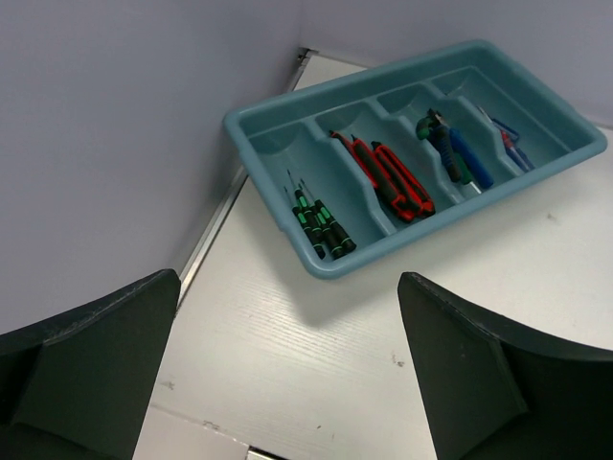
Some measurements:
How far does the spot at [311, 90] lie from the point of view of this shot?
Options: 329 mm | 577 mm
577 mm
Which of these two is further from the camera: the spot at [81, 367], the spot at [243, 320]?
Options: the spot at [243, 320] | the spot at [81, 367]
the spot at [243, 320]
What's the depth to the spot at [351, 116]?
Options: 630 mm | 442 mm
630 mm
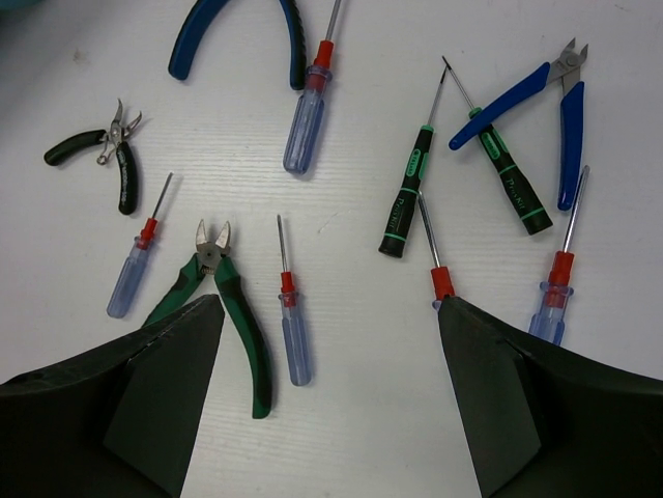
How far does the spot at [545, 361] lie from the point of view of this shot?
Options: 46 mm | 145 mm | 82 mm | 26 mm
82 mm
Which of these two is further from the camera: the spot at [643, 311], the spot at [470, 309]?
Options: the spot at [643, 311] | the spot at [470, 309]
the spot at [643, 311]
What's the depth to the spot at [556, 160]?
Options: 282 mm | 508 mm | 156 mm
282 mm
